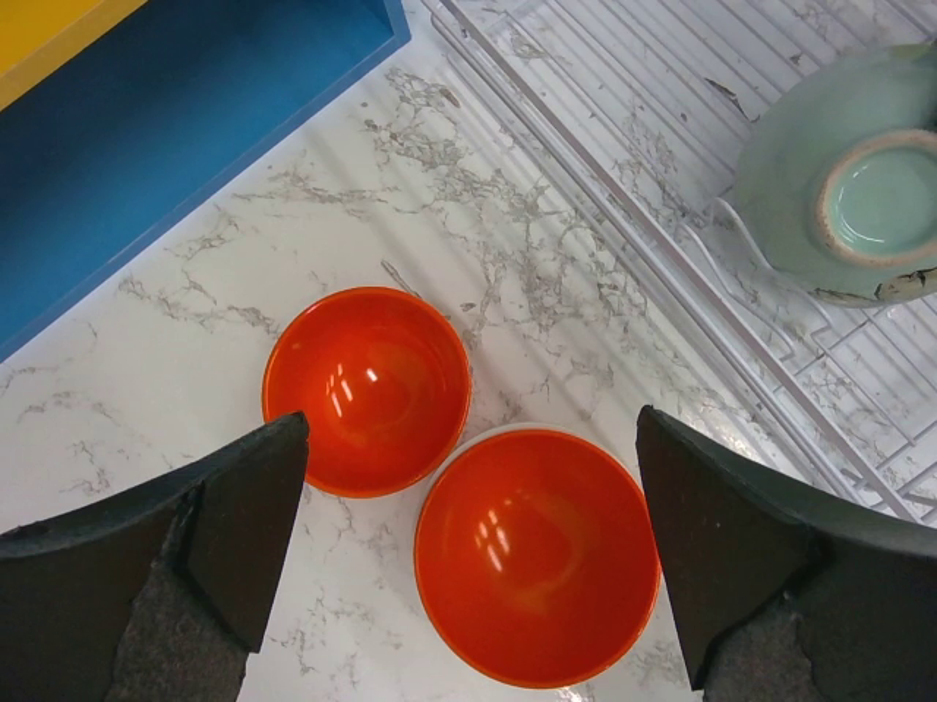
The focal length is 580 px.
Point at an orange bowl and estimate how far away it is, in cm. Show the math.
Position in the image: (369, 361)
Endpoints: (312, 305), (427, 474)
Size in pixels = √((427 - 312)² + (474 - 305)²) = 204 px
Physical size ≈ 11.0 cm
Depth = focal length × physical size / size in pixels = 580 × 11.0 / 204 = 31.3 cm
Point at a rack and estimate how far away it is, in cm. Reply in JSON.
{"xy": [633, 98], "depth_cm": 38.3}
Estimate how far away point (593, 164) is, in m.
0.374
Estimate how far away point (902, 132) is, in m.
0.220
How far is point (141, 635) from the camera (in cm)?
7.6
